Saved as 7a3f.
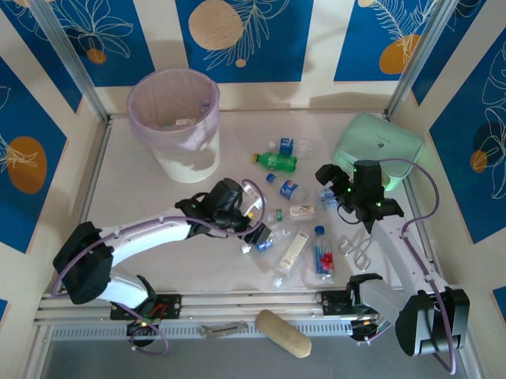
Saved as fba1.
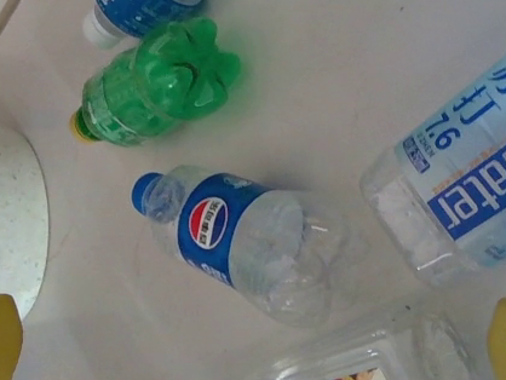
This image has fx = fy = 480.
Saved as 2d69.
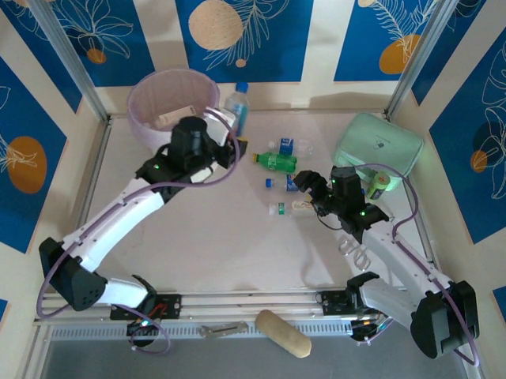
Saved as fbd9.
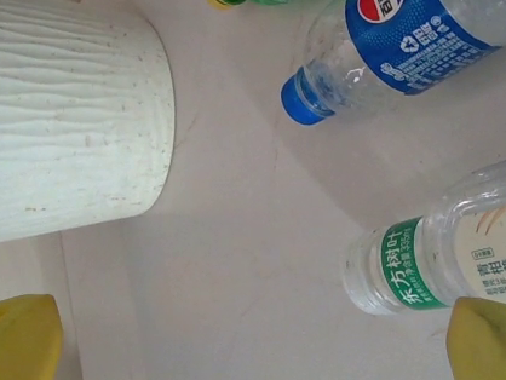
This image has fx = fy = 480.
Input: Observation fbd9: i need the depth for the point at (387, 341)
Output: Approx. 270 millimetres
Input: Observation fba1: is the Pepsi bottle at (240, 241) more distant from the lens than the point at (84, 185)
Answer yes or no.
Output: No
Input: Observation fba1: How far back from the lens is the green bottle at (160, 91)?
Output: Approx. 267 millimetres
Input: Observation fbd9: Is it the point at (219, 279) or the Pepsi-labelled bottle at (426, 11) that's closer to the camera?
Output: The Pepsi-labelled bottle at (426, 11)
